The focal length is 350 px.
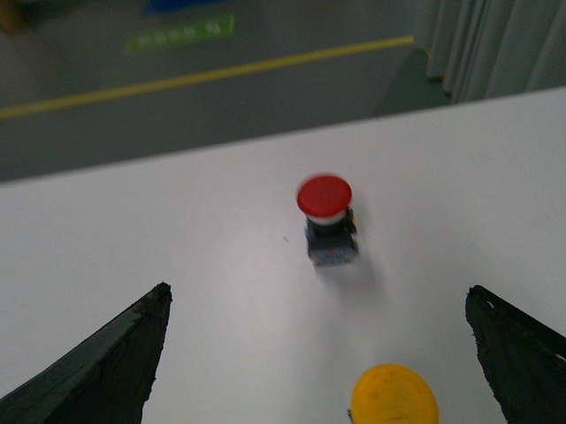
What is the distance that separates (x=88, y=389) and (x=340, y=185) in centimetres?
27.9

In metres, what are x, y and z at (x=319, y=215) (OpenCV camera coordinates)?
(0.032, 0.000, 0.313)

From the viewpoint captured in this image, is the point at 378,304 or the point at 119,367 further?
the point at 378,304

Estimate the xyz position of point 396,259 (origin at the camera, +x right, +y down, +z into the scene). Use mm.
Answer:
(117, 44, 363)

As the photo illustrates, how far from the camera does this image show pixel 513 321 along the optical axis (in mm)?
82

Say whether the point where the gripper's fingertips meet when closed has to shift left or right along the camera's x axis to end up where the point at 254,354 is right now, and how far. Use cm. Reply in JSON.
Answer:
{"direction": "left", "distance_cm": 3.6}

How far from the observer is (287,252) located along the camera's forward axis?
0.398 meters

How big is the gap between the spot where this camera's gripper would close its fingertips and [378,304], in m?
0.257

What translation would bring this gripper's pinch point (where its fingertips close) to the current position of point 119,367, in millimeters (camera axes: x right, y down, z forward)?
(-43, 9, -26)

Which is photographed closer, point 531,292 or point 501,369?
point 501,369

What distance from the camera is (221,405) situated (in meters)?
0.311

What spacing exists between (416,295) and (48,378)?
0.322 meters

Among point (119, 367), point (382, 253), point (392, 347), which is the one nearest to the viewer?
point (119, 367)

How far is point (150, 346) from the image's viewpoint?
87 millimetres

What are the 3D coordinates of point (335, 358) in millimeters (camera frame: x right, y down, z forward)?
(47, 127, 314)

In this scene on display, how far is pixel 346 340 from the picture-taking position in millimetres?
322

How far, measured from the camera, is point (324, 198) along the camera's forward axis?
0.317 metres

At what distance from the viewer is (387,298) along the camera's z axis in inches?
13.30

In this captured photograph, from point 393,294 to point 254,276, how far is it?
0.486 feet

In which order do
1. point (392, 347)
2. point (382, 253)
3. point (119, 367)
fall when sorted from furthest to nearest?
point (382, 253)
point (392, 347)
point (119, 367)

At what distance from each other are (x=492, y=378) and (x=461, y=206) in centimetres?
34.5

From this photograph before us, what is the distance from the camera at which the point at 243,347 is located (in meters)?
0.343

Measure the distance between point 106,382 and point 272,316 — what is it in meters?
0.296

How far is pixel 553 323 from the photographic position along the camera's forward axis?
0.944 feet

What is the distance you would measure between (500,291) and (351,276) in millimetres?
135

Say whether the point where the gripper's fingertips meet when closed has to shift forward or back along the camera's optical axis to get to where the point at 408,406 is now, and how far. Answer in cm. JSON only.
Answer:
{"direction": "forward", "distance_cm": 10.4}

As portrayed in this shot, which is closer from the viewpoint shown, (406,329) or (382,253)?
(406,329)
